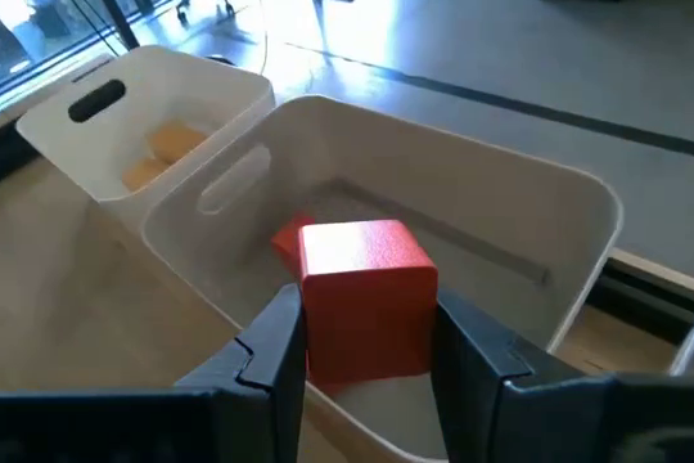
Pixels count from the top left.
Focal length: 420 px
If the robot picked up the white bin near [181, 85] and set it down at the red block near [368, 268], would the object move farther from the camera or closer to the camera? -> closer
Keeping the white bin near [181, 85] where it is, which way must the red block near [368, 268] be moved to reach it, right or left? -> left
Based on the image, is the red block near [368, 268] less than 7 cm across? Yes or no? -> yes
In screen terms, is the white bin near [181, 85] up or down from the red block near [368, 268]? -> up
